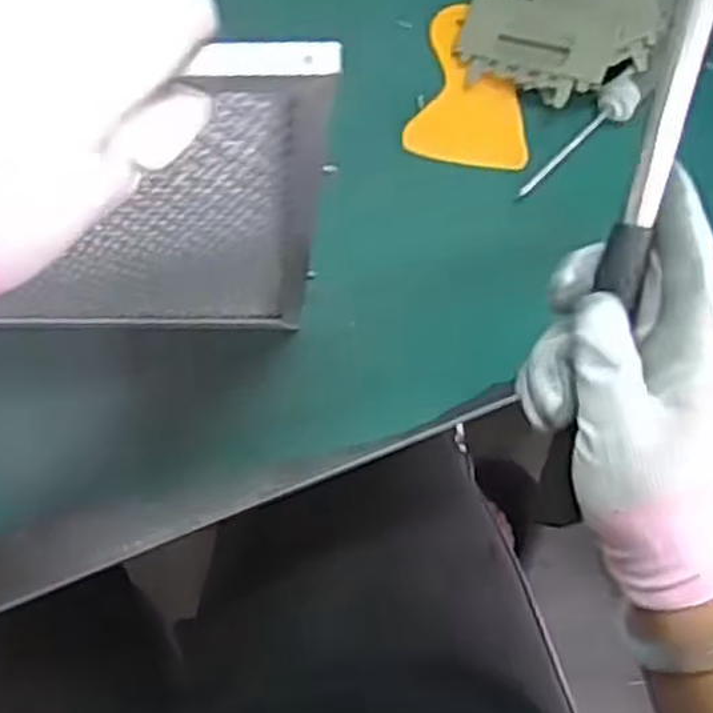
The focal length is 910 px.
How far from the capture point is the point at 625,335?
0.368m

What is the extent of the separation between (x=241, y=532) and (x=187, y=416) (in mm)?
188

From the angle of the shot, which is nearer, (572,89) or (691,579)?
(691,579)

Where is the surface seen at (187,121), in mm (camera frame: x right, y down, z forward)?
(-49, -67, 261)

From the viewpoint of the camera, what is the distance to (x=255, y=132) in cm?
29.8

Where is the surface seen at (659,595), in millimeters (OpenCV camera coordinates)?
(127, 102, 393)

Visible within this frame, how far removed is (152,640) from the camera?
68.8 centimetres

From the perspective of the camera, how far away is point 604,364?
0.364 metres

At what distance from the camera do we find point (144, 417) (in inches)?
21.29

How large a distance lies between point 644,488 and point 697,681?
4.17 inches

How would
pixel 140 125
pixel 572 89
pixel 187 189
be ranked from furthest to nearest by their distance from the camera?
pixel 572 89
pixel 187 189
pixel 140 125

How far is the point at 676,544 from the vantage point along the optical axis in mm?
383

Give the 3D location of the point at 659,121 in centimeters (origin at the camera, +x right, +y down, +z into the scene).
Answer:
(11.4, -8.9, 36.6)

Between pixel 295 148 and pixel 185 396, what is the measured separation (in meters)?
0.272

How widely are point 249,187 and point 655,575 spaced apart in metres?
0.231

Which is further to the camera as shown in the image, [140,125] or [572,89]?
[572,89]

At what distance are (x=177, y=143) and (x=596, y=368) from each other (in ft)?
0.623

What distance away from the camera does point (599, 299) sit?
1.207 feet

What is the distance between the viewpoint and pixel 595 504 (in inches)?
15.05

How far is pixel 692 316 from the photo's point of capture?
370 millimetres

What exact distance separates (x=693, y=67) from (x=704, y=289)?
0.271ft

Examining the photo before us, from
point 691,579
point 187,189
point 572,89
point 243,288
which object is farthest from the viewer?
point 572,89

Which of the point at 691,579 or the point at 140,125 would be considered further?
the point at 691,579
